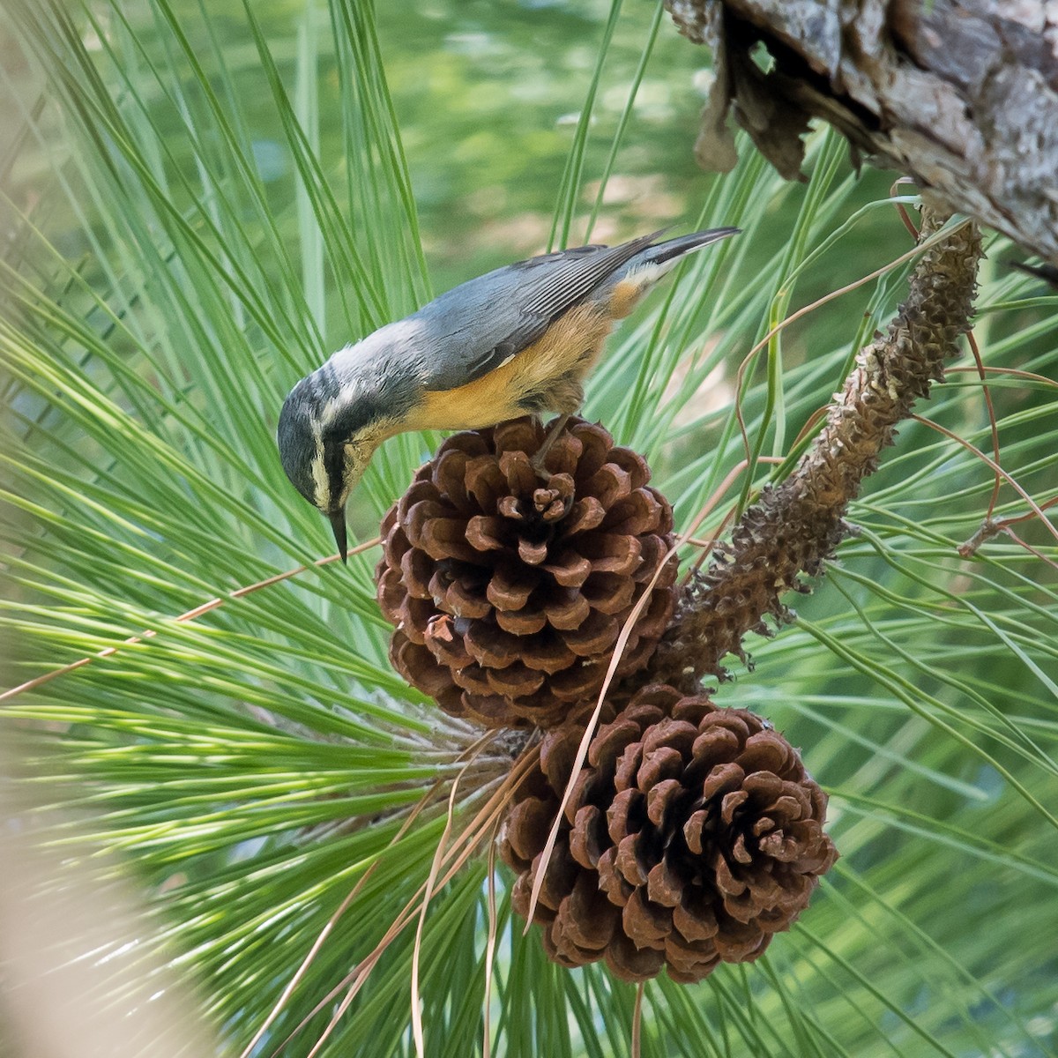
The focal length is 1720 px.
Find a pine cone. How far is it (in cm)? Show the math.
Location: (668, 840)
Endpoints: (519, 875), (824, 802)
Span in the image = √((824 − 519)² + (875 − 802)²) = 314 px
Physical span ≈ 6.3 cm
Distance from the camera = focal length × physical span ÷ span in the image = 1720 × 6.3 ÷ 314 = 34.5 cm
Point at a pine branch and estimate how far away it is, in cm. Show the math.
Location: (825, 467)
Endpoints: (677, 683), (978, 234)
Span in the image = √((978 − 677)² + (683 − 234)²) = 541 px
Physical span ≈ 11.0 cm
Distance from the camera = focal length × physical span ÷ span in the image = 1720 × 11.0 ÷ 541 = 35.0 cm
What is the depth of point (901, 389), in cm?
33.0
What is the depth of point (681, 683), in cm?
37.3
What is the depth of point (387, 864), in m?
0.394
